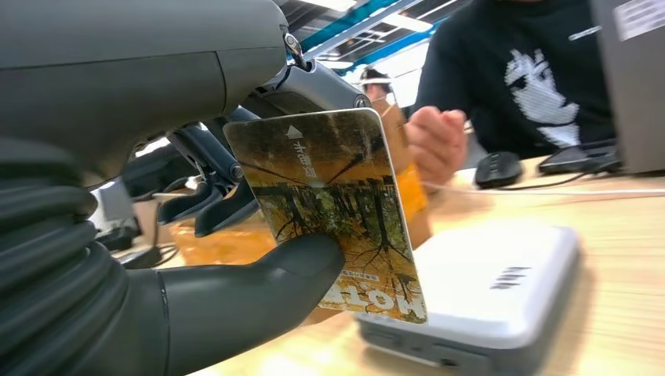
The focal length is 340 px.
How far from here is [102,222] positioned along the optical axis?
1.517 m
